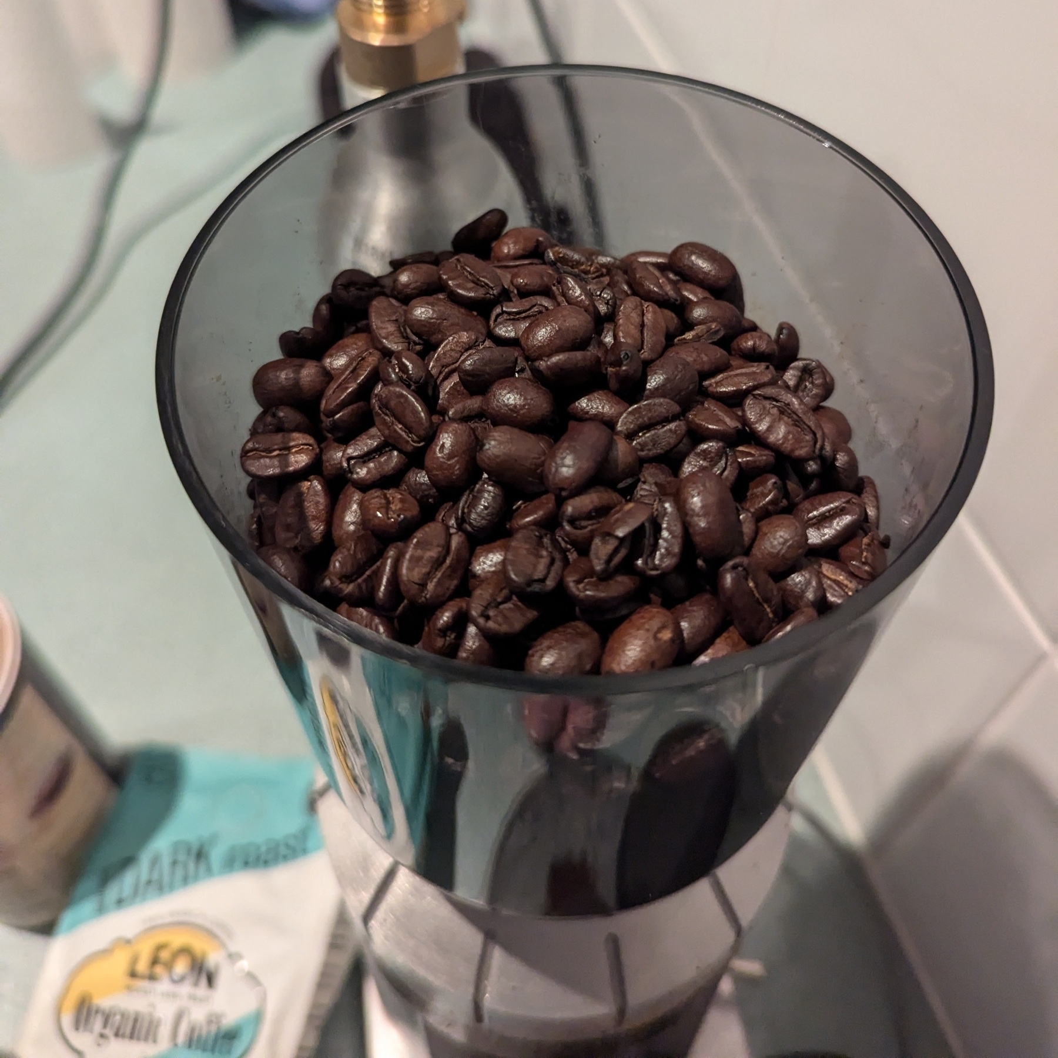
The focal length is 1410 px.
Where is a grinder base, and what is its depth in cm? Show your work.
Pixel: (546, 957)
Edges: (365, 948), (730, 957)
Size in pixels = sqrt((730 - 365)^2 + (957 - 948)^2) = 365 px
Real size: about 7.1 cm
Depth = focal length * real size / size in pixels = 1410 * 7.1 / 365 = 27.4 cm
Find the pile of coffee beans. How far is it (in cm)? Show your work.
Pixel: (559, 458)
Edges: (257, 421), (876, 501)
Size in pixels = sqrt((876 - 257)^2 + (501 - 421)^2) = 624 px
Real size: about 10.2 cm
Depth = focal length * real size / size in pixels = 1410 * 10.2 / 624 = 23.0 cm
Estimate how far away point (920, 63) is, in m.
0.258
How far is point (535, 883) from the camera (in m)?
0.231
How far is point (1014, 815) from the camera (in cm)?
28.0
